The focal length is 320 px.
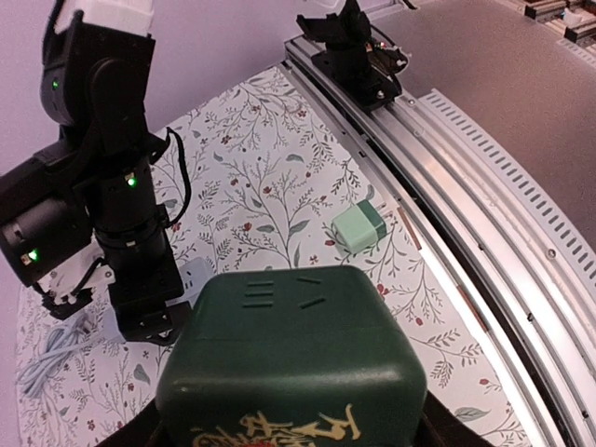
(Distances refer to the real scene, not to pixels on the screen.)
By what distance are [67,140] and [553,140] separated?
524mm

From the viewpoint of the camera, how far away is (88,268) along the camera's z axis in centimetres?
23.3

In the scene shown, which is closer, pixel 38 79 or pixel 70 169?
pixel 70 169

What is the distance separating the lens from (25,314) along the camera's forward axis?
45.3 centimetres

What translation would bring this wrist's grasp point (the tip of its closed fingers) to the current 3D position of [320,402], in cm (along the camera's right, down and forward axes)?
(0.4, -1.9, -4.1)

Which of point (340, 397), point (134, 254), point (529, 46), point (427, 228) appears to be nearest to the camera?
point (340, 397)

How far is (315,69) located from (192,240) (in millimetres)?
364

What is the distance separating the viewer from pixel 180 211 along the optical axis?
1.370 ft

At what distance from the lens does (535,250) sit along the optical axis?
0.266 metres

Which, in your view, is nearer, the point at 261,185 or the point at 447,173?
the point at 447,173

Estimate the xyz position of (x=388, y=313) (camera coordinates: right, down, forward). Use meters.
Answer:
(0.024, 0.024, 0.076)

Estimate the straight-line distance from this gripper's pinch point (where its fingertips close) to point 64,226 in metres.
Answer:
0.168

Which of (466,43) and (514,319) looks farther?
(466,43)

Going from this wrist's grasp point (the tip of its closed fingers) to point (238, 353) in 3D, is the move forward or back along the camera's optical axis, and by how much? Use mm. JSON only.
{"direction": "back", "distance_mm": 33}

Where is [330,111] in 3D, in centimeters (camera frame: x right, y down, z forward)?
(5.4, -16.8, 47.6)

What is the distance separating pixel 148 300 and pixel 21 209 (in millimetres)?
130

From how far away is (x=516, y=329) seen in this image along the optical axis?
0.817 feet

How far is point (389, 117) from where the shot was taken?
415 millimetres

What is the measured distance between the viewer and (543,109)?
34.3 centimetres

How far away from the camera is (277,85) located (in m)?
0.535

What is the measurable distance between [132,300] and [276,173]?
25.3 cm

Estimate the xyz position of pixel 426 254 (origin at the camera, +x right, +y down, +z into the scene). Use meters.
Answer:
(0.143, 0.039, 0.325)

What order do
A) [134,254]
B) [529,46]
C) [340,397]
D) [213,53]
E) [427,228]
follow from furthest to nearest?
1. [213,53]
2. [529,46]
3. [427,228]
4. [134,254]
5. [340,397]

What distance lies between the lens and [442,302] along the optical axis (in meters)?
0.278

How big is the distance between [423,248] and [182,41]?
1.814 feet

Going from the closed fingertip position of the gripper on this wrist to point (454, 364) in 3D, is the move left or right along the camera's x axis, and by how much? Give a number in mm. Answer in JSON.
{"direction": "right", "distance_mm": 145}

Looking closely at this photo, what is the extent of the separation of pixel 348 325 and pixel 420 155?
349 mm
